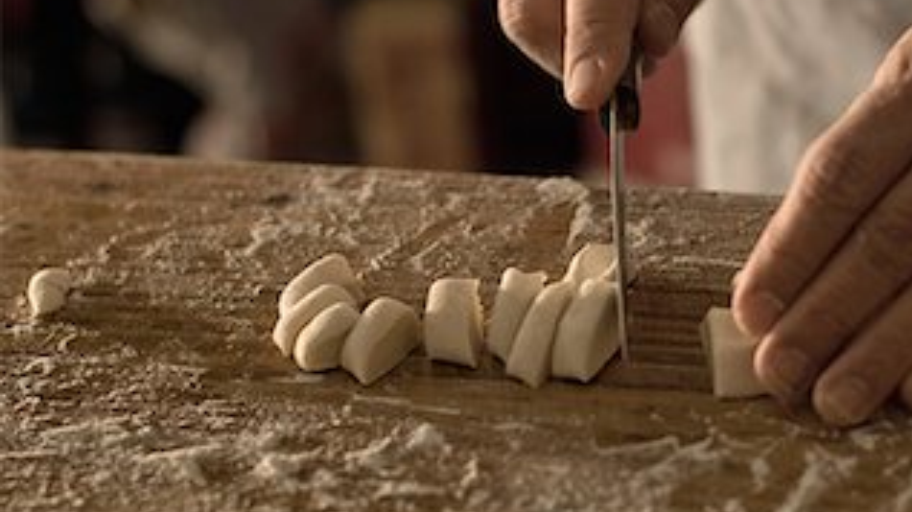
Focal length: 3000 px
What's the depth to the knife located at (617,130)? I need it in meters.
1.201 meters.
